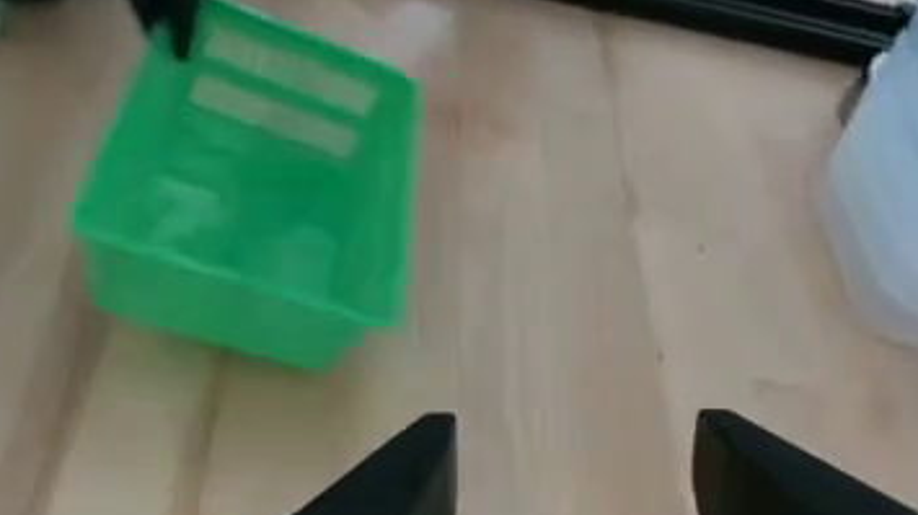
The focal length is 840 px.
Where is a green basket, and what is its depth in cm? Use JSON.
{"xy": [244, 213], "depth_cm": 37.5}
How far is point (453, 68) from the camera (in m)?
0.50
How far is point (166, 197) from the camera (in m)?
0.36
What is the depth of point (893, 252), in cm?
41.5
